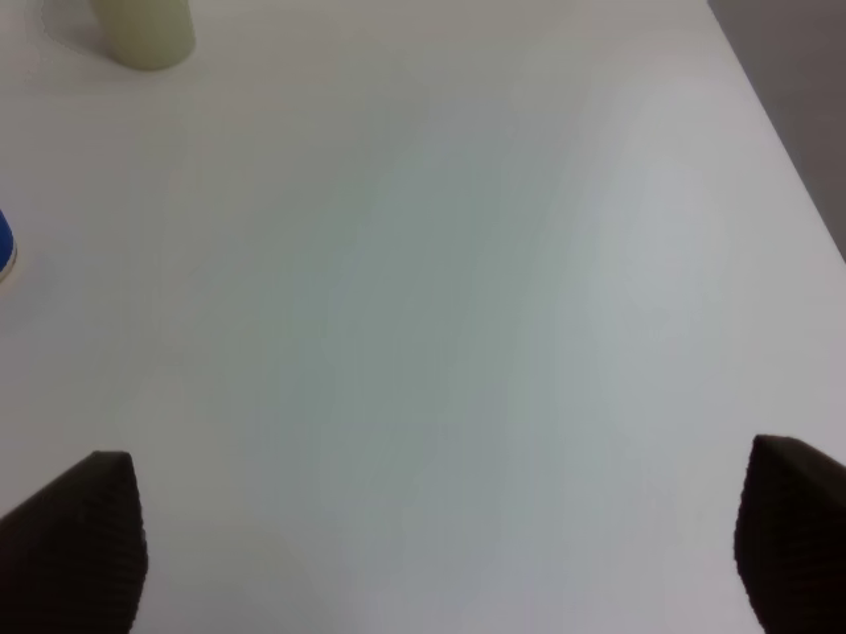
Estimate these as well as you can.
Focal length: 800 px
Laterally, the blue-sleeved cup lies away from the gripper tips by 198mm to the left.
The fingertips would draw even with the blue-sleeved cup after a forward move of 288mm.
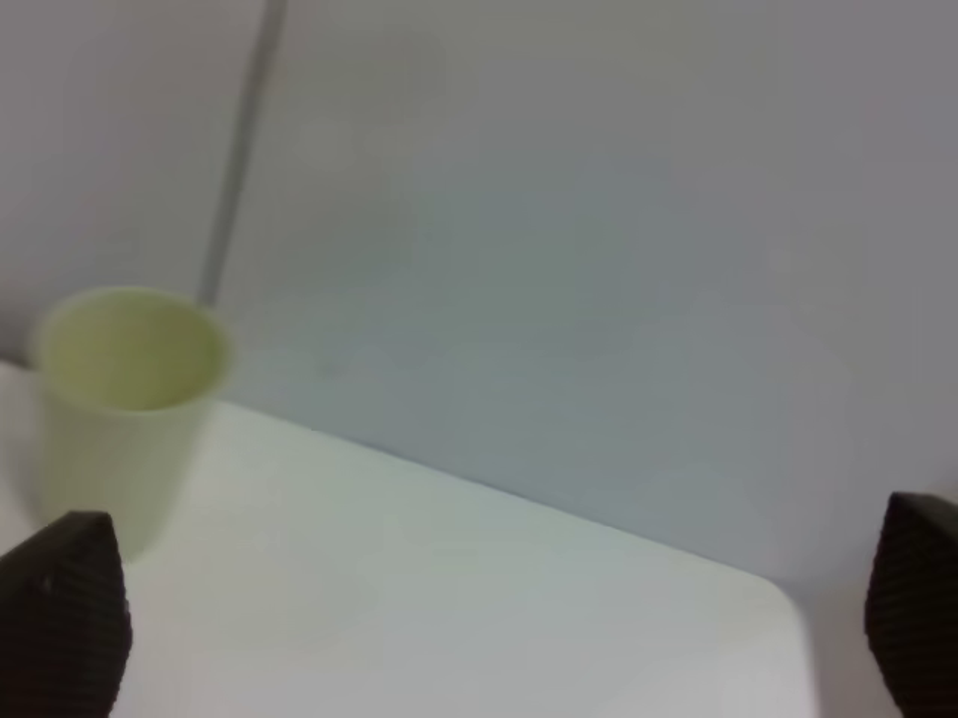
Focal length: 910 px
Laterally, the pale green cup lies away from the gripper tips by 141mm to the left.
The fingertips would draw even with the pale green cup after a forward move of 259mm.
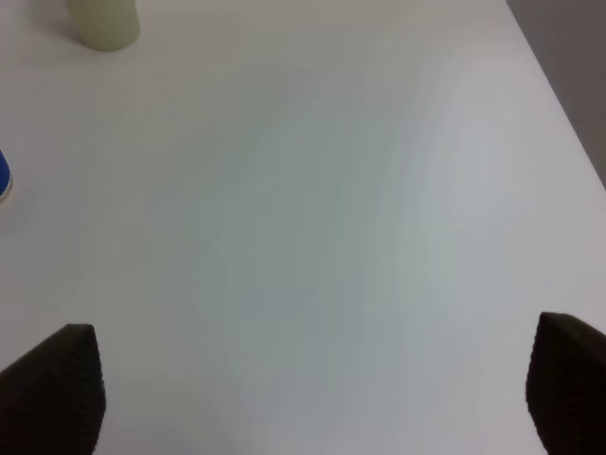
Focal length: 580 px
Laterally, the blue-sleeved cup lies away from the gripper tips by 197mm to the left.
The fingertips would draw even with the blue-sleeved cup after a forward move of 286mm.
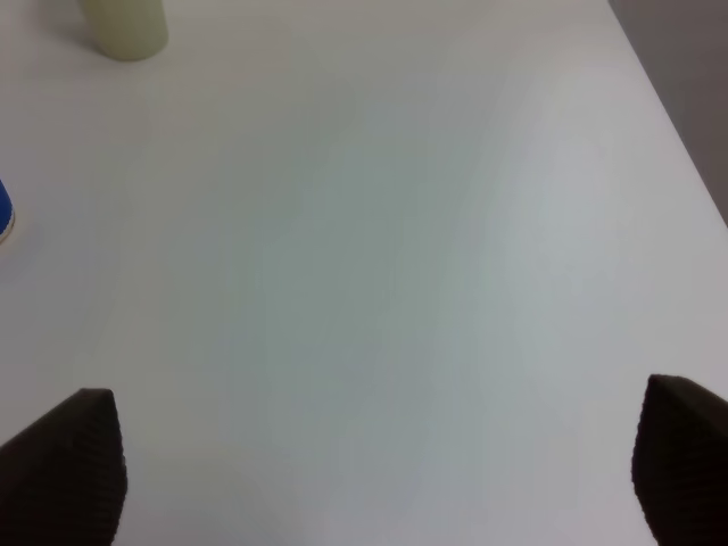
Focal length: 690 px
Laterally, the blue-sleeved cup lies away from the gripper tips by 198mm to the left.
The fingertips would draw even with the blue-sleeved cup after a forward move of 287mm.
